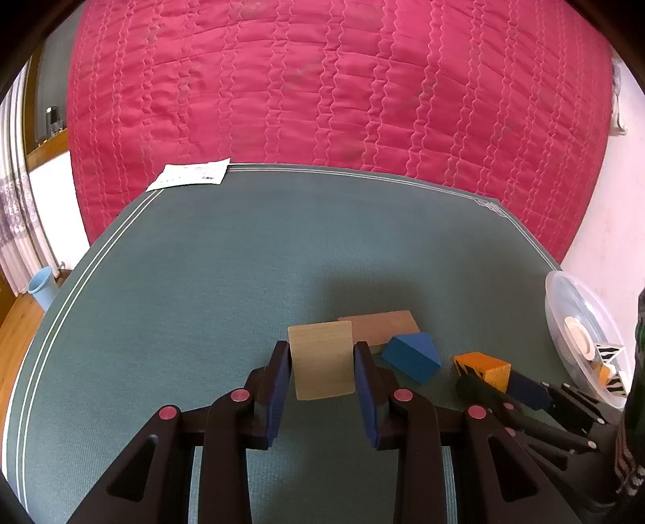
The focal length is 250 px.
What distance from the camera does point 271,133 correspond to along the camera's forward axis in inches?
16.44

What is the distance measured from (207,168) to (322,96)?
0.26 metres

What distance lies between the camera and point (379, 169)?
1.553ft

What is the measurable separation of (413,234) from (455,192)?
277mm

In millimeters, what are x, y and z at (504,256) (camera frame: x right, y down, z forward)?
(273, -39, 304)

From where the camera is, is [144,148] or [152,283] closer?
[152,283]

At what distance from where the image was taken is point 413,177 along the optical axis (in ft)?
1.59

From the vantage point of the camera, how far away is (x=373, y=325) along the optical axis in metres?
0.17

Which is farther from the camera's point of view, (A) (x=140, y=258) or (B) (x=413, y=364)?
(A) (x=140, y=258)

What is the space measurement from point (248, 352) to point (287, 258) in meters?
0.11

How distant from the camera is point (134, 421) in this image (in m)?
0.11

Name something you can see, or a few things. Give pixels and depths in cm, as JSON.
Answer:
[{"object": "brown block", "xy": [380, 327], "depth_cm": 17.4}, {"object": "wedge", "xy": [410, 356], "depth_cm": 14.9}, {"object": "pale wooden block", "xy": [322, 359], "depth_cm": 11.2}, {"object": "red quilt", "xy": [322, 88], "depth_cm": 36.6}, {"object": "white paper", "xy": [189, 177], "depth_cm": 36.4}]

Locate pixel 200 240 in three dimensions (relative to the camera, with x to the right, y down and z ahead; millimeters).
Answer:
(-136, -47, 248)

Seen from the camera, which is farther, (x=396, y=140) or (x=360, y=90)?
(x=396, y=140)

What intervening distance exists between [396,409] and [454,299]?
0.618 ft

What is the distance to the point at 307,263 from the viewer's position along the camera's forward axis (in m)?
0.24

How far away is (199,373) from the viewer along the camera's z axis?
0.14 meters

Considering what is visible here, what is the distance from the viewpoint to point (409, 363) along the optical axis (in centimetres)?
15.3
